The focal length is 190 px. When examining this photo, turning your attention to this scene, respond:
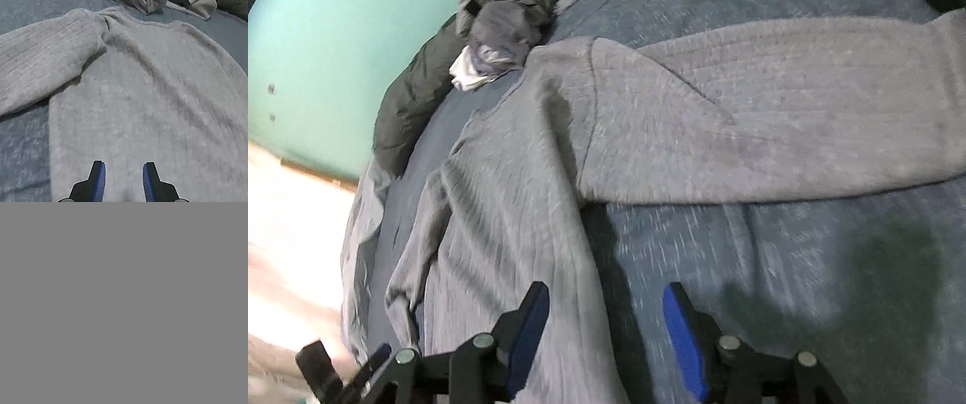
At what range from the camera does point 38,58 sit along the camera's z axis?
0.248 metres

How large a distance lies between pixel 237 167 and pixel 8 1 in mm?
617

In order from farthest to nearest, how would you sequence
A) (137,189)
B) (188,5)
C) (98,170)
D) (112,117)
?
(188,5) > (112,117) > (137,189) > (98,170)

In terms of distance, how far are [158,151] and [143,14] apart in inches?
16.83

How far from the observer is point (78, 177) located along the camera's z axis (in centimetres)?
18.6

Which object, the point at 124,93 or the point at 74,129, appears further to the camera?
the point at 124,93

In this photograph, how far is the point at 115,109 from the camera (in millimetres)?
259

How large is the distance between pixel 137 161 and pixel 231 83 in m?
0.335

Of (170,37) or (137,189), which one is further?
(170,37)

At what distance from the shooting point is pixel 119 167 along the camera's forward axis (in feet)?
0.692

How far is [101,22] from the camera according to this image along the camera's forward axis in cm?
33.8

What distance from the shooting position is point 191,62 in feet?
1.382

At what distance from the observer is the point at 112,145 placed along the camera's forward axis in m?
0.225

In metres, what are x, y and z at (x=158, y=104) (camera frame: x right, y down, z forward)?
(0.052, 0.005, 0.292)

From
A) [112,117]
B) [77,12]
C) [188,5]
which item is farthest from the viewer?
[188,5]

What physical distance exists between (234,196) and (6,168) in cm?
31.0

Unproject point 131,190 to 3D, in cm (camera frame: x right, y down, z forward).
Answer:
(0.8, 9.9, 19.7)

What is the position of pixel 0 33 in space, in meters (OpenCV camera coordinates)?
(-0.233, -0.132, 0.294)

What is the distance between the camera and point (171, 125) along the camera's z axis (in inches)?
10.89

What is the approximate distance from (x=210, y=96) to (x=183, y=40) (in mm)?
179

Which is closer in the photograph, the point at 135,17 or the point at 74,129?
the point at 74,129

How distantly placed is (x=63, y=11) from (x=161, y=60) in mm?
257

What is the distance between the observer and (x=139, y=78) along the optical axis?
12.54 inches
